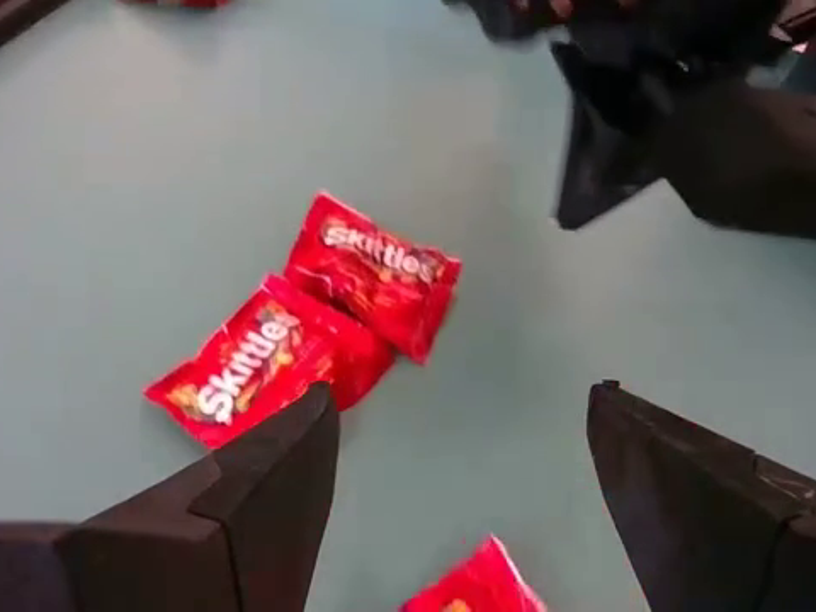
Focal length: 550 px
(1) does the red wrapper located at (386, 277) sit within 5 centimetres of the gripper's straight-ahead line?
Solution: Yes
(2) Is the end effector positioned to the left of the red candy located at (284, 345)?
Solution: No
